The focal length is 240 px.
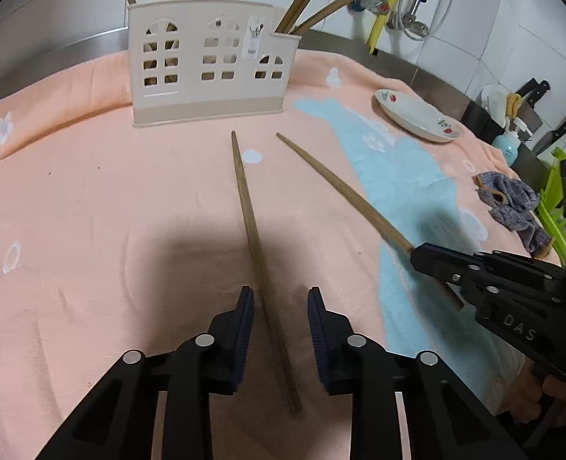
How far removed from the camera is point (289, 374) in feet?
0.347

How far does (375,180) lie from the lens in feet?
0.761

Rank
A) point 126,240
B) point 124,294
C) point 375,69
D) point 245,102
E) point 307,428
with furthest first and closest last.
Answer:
point 375,69 > point 245,102 > point 126,240 > point 124,294 > point 307,428

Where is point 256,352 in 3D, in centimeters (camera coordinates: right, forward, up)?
(-1.3, 11.0, -6.1)

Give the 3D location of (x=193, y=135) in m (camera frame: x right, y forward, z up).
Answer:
(-0.091, 0.223, 0.097)

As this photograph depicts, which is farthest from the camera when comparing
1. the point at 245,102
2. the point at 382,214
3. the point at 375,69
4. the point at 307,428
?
the point at 375,69

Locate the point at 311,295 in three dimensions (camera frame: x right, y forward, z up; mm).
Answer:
(13, 112, -31)

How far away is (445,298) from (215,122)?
0.920 ft

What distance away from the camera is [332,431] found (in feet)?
0.289

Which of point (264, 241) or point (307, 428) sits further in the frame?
point (264, 241)

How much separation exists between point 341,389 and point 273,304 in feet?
0.223

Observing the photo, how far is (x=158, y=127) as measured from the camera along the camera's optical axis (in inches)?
8.83

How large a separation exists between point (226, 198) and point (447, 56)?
0.642 m

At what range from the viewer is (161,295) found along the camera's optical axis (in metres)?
0.118

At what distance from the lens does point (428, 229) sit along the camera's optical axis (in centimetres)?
20.0

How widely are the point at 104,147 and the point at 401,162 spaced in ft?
1.118

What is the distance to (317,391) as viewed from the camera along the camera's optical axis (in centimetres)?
10.2

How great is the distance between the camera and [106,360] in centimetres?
8.6

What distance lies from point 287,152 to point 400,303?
0.169m

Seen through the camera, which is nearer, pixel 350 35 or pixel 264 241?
pixel 264 241

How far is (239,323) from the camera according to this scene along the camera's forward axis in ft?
0.291

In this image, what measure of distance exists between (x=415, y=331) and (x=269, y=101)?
28.6 centimetres

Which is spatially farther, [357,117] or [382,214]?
[357,117]
